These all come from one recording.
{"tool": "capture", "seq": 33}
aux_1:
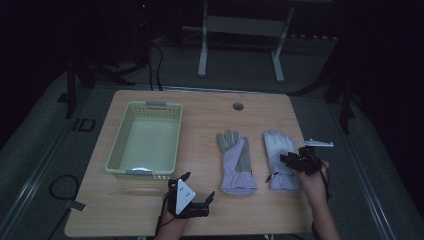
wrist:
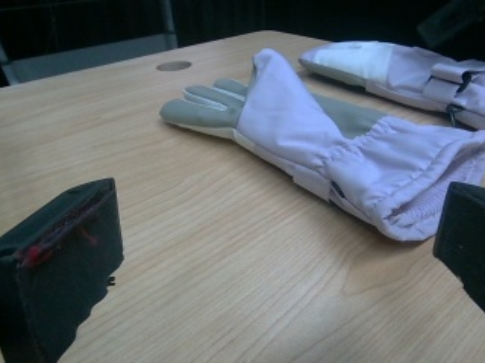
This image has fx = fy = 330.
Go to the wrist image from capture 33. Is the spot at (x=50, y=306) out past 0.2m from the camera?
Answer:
No
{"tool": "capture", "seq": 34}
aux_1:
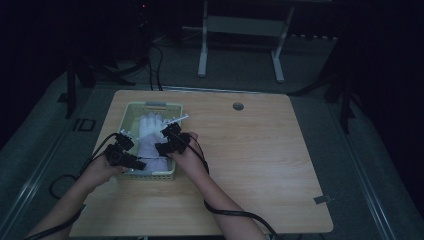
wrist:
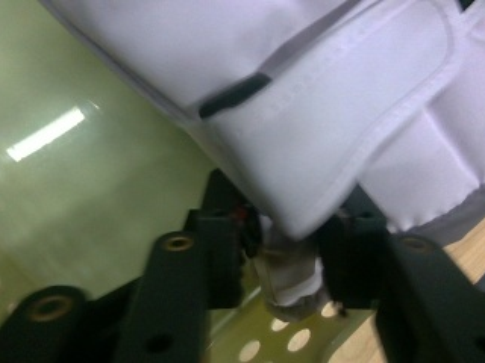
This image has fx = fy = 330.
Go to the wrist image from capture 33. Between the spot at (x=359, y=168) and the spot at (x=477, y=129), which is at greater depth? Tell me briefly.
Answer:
The spot at (x=477, y=129) lies farther out.
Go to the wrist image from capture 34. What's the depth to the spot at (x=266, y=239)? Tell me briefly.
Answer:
0.09m.
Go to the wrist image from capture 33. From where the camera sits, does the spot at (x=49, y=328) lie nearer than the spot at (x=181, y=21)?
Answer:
Yes
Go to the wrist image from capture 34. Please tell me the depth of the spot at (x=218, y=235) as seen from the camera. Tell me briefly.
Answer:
Roughly 0.08m.
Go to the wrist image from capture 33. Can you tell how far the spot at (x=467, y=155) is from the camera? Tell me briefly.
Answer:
Looks like 0.18m.
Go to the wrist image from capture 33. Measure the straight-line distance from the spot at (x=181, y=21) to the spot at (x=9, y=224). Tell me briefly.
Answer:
About 1.47m, straight-line.
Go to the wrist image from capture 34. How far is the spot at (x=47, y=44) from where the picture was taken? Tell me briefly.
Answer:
About 0.14m from the camera.
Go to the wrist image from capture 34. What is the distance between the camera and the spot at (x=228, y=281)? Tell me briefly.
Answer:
I'd estimate 0.08m.
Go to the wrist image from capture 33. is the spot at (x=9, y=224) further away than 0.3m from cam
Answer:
No
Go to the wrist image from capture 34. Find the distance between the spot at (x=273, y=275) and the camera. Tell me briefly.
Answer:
The spot at (x=273, y=275) sits about 0.11m away.
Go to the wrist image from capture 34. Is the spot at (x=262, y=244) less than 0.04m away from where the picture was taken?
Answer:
No
